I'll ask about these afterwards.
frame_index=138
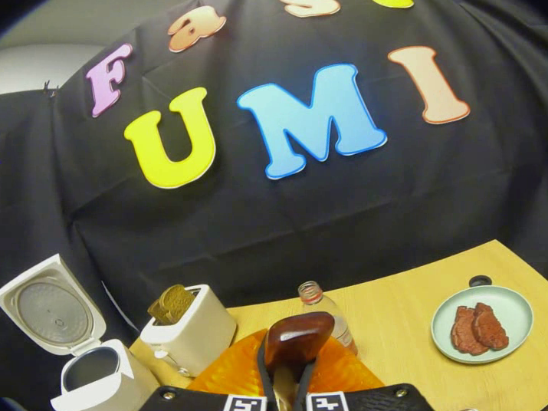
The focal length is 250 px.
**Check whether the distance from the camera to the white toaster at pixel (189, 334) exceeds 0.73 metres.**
No

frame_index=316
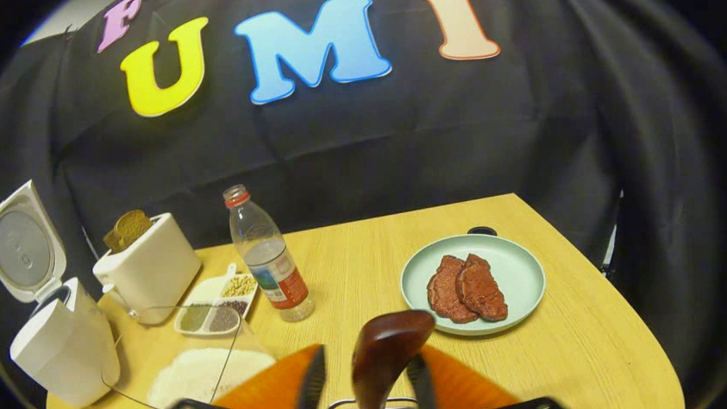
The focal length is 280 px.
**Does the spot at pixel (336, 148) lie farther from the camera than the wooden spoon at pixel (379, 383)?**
Yes

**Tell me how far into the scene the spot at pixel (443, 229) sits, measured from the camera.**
0.507 metres

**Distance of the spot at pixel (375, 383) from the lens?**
0.099 metres

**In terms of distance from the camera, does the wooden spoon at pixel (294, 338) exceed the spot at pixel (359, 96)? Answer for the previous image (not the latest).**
No

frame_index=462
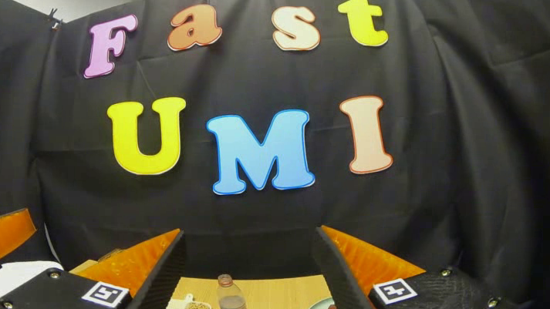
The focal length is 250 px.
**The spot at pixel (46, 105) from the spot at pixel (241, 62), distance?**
0.893 metres

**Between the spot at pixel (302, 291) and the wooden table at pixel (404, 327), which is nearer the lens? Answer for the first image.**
The spot at pixel (302, 291)

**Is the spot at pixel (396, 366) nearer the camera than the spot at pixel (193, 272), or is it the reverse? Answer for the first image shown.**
The spot at pixel (396, 366)

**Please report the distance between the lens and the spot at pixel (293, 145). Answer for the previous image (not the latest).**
0.634 metres

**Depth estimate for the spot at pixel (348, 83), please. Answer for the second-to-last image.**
0.587 metres

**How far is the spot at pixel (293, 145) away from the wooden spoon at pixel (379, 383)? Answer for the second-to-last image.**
0.616 metres

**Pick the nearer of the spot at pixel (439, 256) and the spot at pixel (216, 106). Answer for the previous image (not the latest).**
The spot at pixel (439, 256)

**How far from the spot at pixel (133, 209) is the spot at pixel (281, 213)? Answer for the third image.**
0.542 metres

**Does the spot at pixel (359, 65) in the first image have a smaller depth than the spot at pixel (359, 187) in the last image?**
Yes

